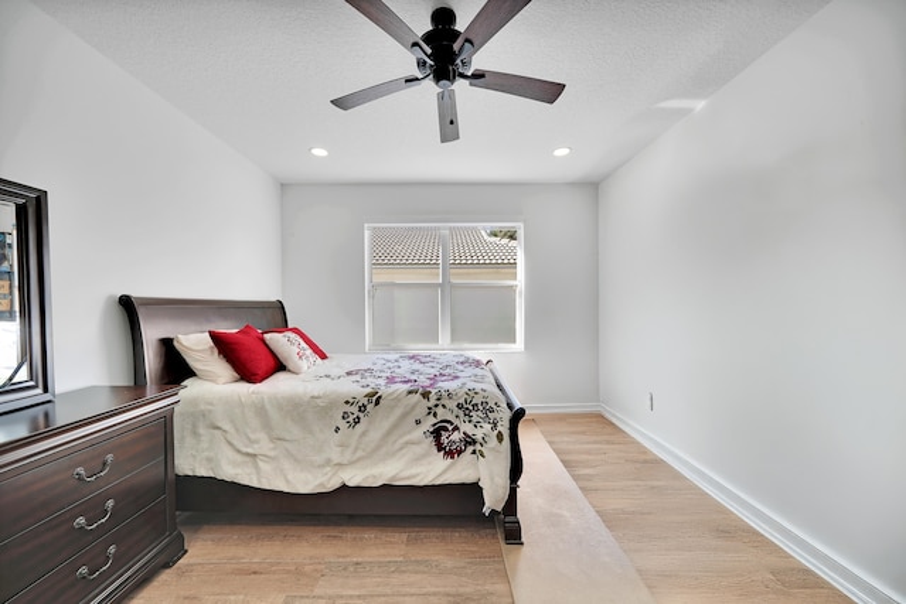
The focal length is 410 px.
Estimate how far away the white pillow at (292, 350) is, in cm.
271.9
